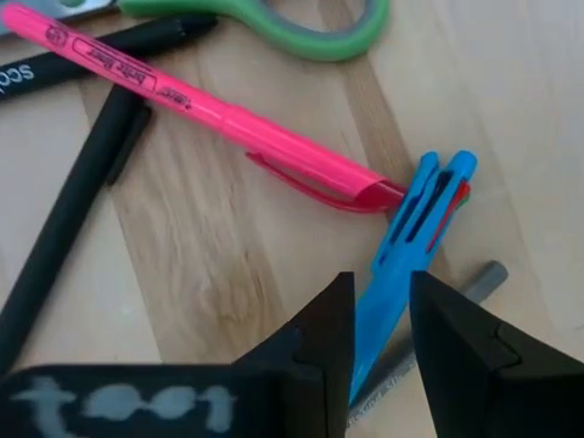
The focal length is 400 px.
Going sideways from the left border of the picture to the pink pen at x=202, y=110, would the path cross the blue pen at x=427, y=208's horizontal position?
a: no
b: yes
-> a
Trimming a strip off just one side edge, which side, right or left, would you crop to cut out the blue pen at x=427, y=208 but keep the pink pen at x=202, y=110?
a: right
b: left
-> a
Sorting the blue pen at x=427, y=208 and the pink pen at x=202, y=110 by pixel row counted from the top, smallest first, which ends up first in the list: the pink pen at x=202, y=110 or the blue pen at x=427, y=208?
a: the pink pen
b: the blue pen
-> a
